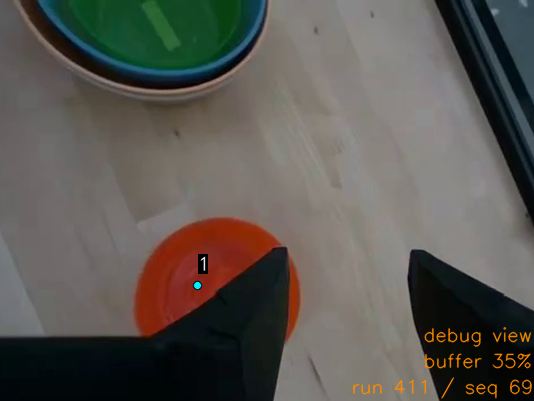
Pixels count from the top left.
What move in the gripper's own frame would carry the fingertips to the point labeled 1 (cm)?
10 cm to the left, 11 cm down and 16 cm forward.
